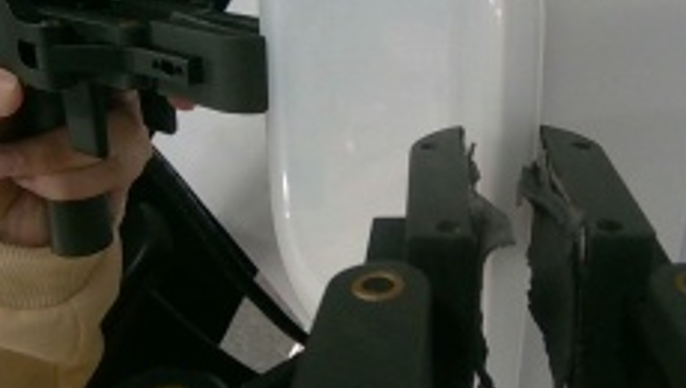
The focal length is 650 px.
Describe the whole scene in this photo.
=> A pair of dark gripper jaws with torn, ragged padding is in the foreground, in front of a translucent white plastic object with rounded corners. On the left, a hand with a cream-coloured sleeve grips a black device. The background is mostly pale, with some dark shapes at the lower left.
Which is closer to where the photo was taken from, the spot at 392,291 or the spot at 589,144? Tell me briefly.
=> The spot at 392,291 is the nearer one.
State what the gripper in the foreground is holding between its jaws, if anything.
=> The gripper isn't holding anything between its jaws, which are open with a gap between them.
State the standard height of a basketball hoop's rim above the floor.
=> A standard basketball rim is 10 feet, or about 3.05 metres, above the floor.
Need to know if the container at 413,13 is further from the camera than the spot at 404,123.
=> No
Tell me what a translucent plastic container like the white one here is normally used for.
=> It is normally used for storing or carrying things.
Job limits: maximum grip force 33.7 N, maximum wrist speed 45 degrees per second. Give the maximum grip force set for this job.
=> The maximum grip force is 33.7 N.
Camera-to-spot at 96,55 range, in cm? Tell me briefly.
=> 20.2 cm from the camera.
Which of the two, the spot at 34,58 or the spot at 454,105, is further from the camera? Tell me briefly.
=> The spot at 34,58, it's more distant.
